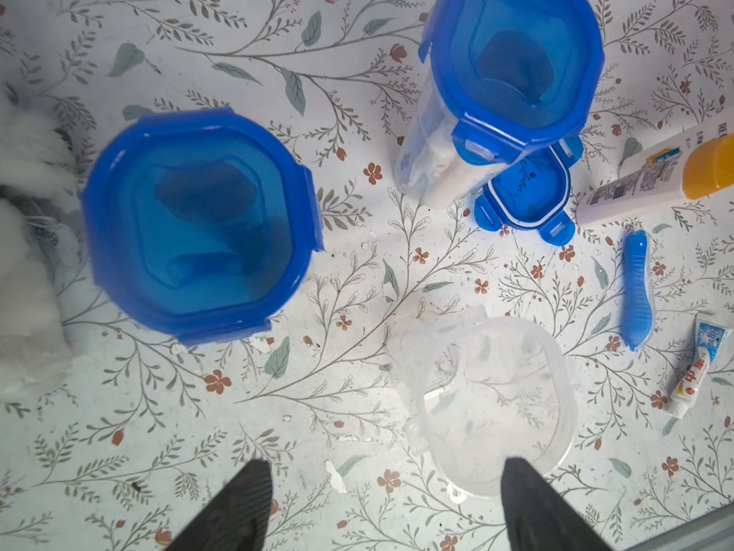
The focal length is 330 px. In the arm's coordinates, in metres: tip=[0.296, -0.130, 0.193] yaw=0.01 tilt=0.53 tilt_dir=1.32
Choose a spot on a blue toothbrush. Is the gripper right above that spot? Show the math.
Blue toothbrush: at (638, 289)
Spot straight below the gripper: (363, 362)
Gap right in the picture ≈ 0.257 m
Gap up in the picture ≈ 0.058 m
Picture right, in the arm's axes = (cos(yaw), sin(yaw)) = (cos(0.01), sin(0.01)) = (1.000, 0.010)
Picture up, in the arm's axes = (-sin(yaw), cos(yaw)) = (-0.010, 1.000)
Move = gap right · picture right + gap up · picture up = 0.257 · (1.000, 0.010) + 0.058 · (-0.010, 1.000) = (0.256, 0.061) m
Target = tip + move = (0.296, -0.130) + (0.256, 0.061) = (0.552, -0.069) m
Length of the move = √(0.256² + 0.061²) = 0.263 m
Lined up (within 0.02 m)? 0.263 ≥ 0.02, so no
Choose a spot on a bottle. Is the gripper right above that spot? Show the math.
Bottle: at (699, 172)
Spot straight below the gripper: (363, 362)
Gap right in the picture ≈ 0.208 m
Gap up in the picture ≈ 0.125 m
Picture right, in the arm's axes = (cos(yaw), sin(yaw)) = (cos(0.01), sin(0.01)) = (1.000, 0.010)
Picture up, in the arm's axes = (-sin(yaw), cos(yaw)) = (-0.010, 1.000)
Move = gap right · picture right + gap up · picture up = 0.208 · (1.000, 0.010) + 0.125 · (-0.010, 1.000) = (0.207, 0.127) m
Target = tip + move = (0.296, -0.130) + (0.207, 0.127) = (0.503, -0.003) m
Length of the move = √(0.207² + 0.127²) = 0.243 m
Lined up (within 0.02 m)? 0.243 ≥ 0.02, so no
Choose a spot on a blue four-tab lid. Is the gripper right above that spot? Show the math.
Blue four-tab lid: at (517, 53)
Spot straight below the gripper: (363, 362)
Gap right in the picture ≈ 0.068 m
Gap up in the picture ≈ 0.160 m
Picture right, in the arm's axes = (cos(yaw), sin(yaw)) = (cos(0.01), sin(0.01)) = (1.000, 0.010)
Picture up, in the arm's axes = (-sin(yaw), cos(yaw)) = (-0.010, 1.000)
Move = gap right · picture right + gap up · picture up = 0.068 · (1.000, 0.010) + 0.160 · (-0.010, 1.000) = (0.066, 0.161) m
Target = tip + move = (0.296, -0.130) + (0.066, 0.161) = (0.362, 0.031) m
Length of the move = √(0.066² + 0.161²) = 0.174 m
Lined up (within 0.02 m)? 0.174 ≥ 0.02, so no
